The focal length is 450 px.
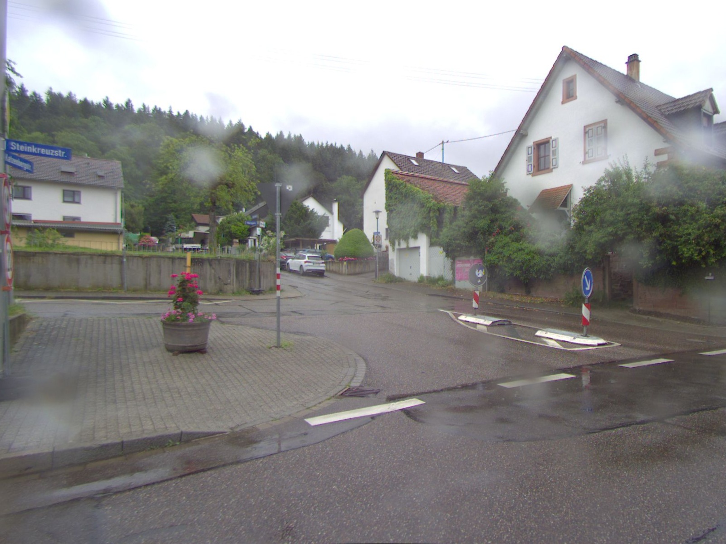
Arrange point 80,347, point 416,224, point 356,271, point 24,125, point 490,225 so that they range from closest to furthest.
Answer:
1. point 24,125
2. point 80,347
3. point 490,225
4. point 416,224
5. point 356,271

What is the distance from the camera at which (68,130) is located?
5.97m

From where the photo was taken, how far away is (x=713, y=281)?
46.0 feet

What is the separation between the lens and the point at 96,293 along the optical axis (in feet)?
46.6

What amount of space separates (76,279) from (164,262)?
8.63 ft

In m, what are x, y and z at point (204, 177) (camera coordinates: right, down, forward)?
(-7.92, -4.53, 22.93)

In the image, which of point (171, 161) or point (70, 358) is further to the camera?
point (171, 161)

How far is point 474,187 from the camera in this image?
2189 cm

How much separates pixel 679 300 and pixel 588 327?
763cm

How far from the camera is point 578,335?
9.98 metres

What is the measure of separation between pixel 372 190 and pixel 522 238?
22.5 m

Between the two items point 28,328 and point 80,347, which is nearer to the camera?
point 80,347

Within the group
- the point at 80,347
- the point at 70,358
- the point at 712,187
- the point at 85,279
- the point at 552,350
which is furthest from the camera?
the point at 85,279

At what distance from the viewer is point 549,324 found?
35.3 feet

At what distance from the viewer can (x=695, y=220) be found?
42.3 ft

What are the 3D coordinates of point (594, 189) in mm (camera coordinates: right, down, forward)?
(8440, -2904, 15882)

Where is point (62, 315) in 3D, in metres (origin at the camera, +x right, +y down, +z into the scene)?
(-5.94, 0.84, 9.21)

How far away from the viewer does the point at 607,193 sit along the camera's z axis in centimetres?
1575

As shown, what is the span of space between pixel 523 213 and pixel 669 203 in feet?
25.7

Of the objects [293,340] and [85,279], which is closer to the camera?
[293,340]

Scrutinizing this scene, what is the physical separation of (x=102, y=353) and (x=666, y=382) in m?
16.9

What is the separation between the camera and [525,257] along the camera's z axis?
19.4 metres

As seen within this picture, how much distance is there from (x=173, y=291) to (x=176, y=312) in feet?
1.51
